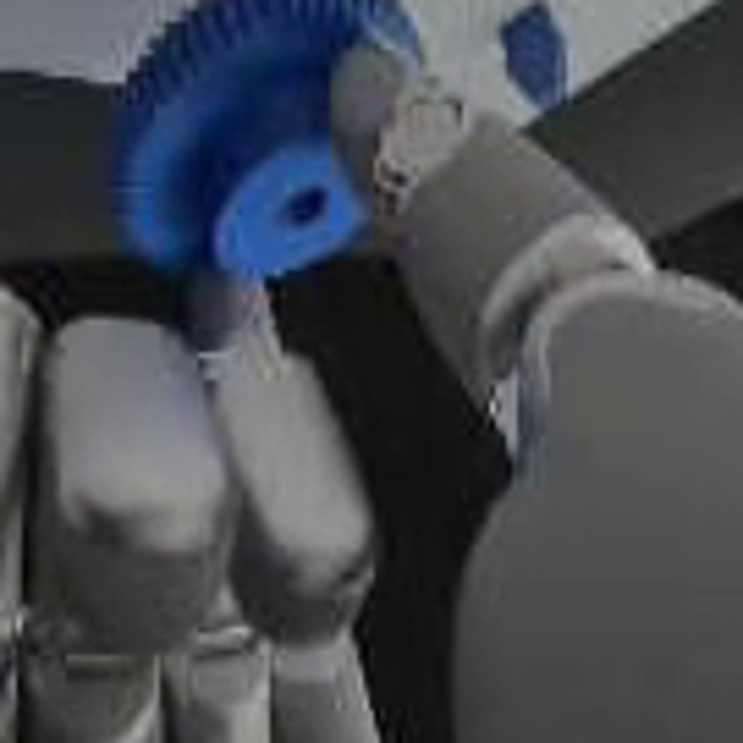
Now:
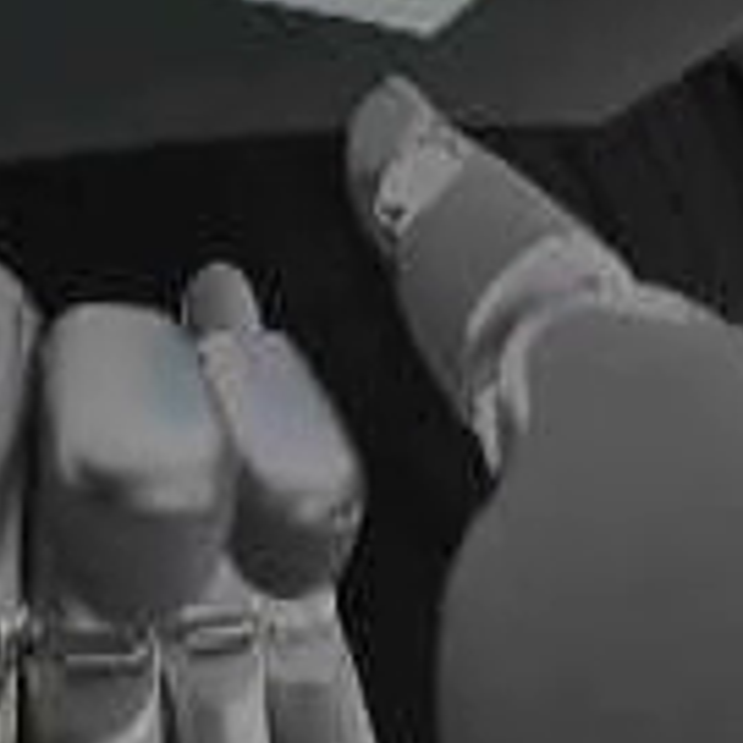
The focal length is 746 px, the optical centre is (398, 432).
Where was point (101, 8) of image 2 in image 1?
[89, 111]
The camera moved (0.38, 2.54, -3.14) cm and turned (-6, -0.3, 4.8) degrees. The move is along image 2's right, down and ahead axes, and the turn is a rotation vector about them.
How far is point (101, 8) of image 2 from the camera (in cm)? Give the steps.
Same point in image 1: (89, 111)
Lens distortion: too large to triangulate
Depth ≈ 21.0 cm
